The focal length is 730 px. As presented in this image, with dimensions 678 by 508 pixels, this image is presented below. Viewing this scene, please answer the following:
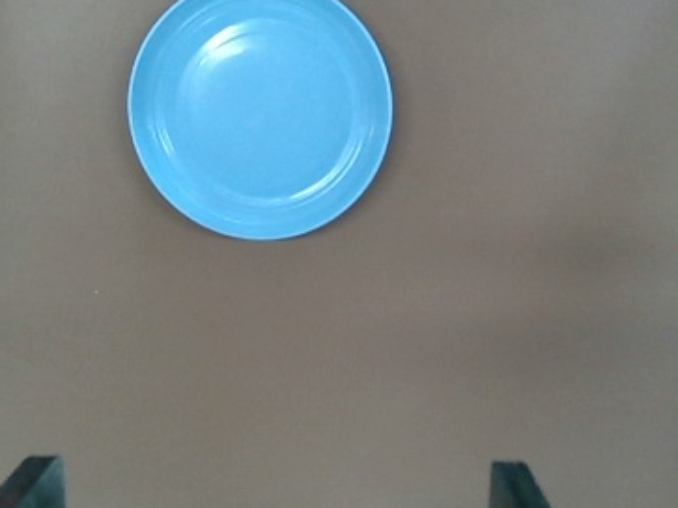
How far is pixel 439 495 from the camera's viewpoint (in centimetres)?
64.8

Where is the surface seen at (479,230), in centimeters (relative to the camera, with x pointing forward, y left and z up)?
(59.0, -11.4, 2.0)

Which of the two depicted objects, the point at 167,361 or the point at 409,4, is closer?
the point at 409,4

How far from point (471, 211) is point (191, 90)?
242 millimetres

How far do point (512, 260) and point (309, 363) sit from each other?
19.0 cm

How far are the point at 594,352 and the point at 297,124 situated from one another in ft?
1.033

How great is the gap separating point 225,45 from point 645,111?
33.5cm

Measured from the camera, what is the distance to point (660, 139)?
57.6 centimetres

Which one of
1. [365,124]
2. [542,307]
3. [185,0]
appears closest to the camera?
[185,0]

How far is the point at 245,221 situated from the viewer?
1.869ft

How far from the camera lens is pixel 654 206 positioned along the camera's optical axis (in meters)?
0.590

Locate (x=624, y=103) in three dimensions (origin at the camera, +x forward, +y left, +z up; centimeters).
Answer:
(56.9, -22.7, 12.0)

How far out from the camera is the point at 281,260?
23.32 inches

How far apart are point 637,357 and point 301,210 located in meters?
0.313

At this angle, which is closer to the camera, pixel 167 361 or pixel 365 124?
pixel 365 124

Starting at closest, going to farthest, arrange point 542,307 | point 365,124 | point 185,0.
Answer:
point 185,0, point 365,124, point 542,307

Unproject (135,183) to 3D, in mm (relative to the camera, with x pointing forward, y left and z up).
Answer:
(574, 163, 56)

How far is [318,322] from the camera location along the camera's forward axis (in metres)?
0.606

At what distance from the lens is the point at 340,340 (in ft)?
2.002

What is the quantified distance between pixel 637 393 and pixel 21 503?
0.594 metres

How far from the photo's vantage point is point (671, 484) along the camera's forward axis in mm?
651

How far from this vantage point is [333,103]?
558 millimetres

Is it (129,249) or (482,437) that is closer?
(129,249)
